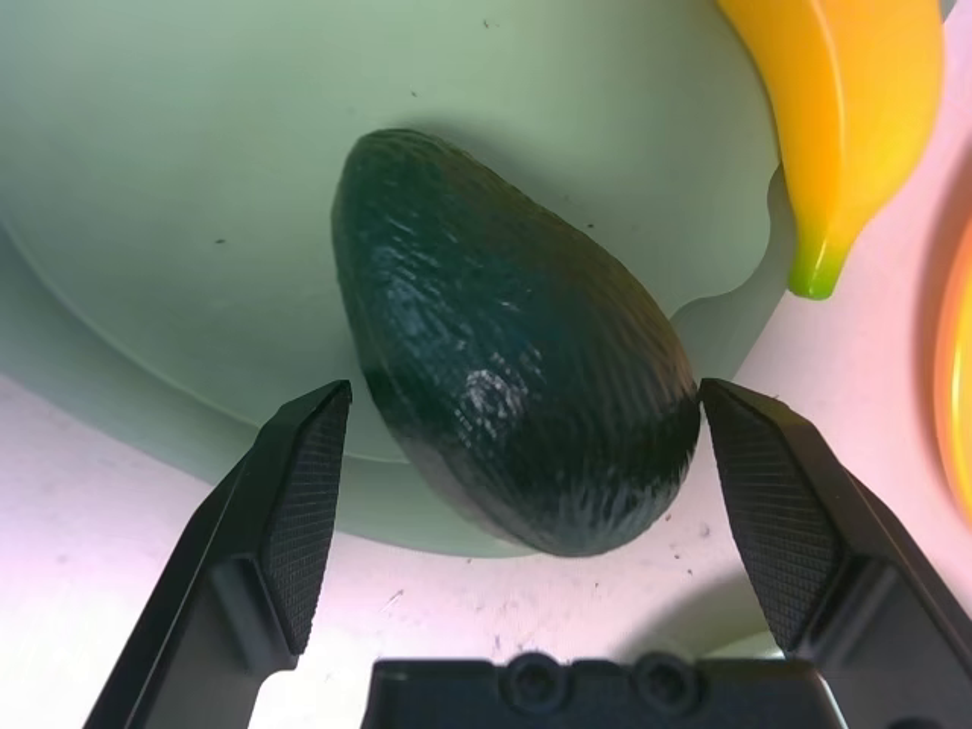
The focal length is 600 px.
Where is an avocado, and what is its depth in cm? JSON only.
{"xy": [509, 403], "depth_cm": 9.9}
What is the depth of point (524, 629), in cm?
17.1
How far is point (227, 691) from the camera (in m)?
0.077
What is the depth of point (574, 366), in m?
0.099
